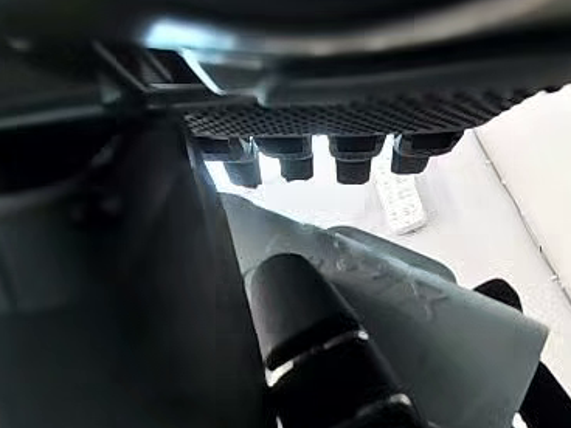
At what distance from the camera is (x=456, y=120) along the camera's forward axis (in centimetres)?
8.4

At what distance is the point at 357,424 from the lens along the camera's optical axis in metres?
0.074

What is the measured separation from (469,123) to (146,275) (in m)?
0.066

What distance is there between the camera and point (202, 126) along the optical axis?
91 mm

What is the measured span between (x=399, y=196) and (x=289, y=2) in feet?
2.920

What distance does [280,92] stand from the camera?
6.4 cm

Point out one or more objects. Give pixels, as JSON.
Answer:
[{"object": "cup", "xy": [441, 324]}]

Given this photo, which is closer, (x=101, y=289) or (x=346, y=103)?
(x=101, y=289)

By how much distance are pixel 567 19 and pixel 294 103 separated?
0.113 ft

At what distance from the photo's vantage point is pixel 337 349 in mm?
85

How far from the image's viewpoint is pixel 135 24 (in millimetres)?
52

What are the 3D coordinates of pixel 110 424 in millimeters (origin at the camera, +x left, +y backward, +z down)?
(19, -50, 23)

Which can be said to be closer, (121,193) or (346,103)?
(121,193)

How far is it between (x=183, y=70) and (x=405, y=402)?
0.061m

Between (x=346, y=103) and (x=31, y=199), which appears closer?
(x=31, y=199)

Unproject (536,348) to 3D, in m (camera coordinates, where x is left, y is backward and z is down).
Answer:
(-0.056, -0.099, 0.030)

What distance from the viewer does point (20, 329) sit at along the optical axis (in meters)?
0.046

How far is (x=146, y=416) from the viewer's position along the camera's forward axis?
2.03 inches
